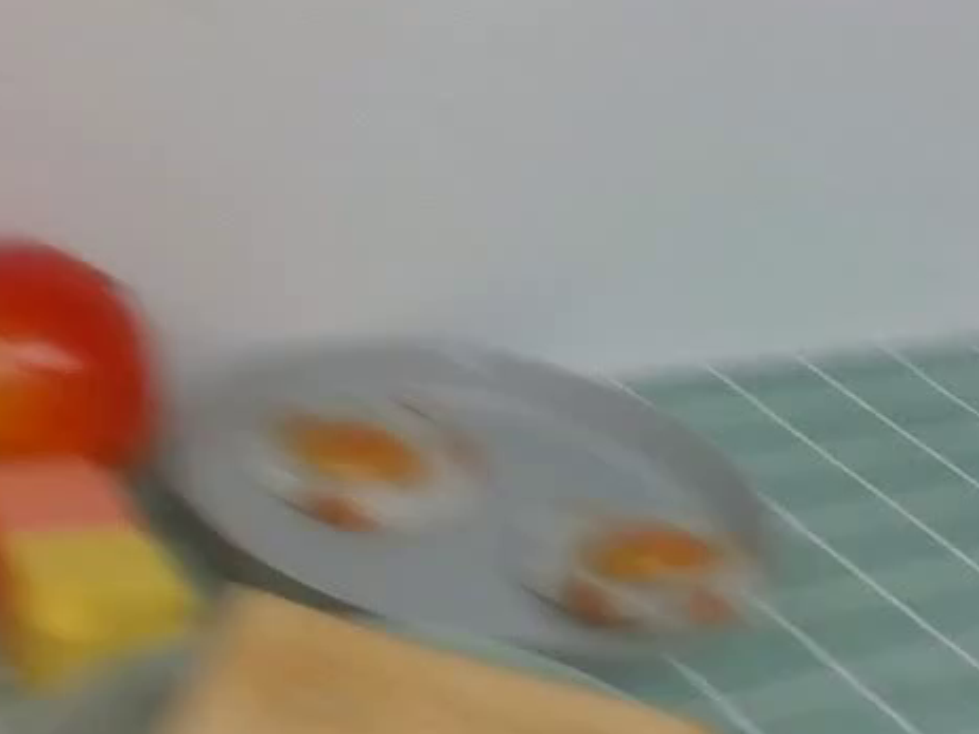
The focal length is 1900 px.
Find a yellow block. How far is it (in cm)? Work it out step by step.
Location: (98, 604)
Opposite edges: (62, 529), (114, 658)
Size in the image = sqrt((114 - 62)^2 + (658 - 529)^2) = 139 px
Actual size: about 3.5 cm
Depth = focal length * actual size / size in the image = 1900 * 3.5 / 139 = 47.8 cm
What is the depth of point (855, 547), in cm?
67.0
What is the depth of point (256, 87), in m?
0.58
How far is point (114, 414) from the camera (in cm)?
52.6
